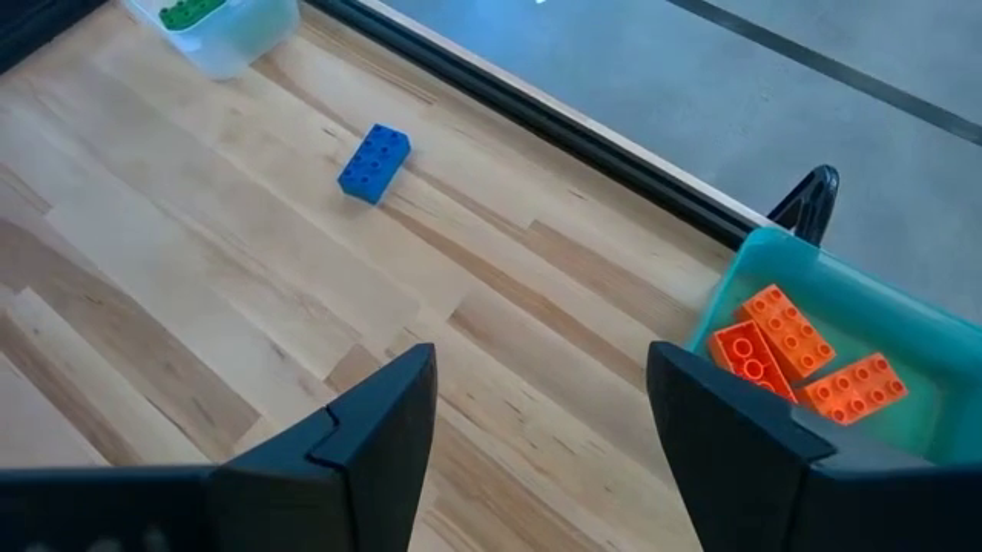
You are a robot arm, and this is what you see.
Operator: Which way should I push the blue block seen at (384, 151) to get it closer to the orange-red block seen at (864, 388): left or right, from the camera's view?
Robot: Right.
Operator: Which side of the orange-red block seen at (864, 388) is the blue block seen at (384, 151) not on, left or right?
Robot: Right.
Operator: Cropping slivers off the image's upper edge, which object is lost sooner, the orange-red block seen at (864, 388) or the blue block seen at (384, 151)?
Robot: The blue block.
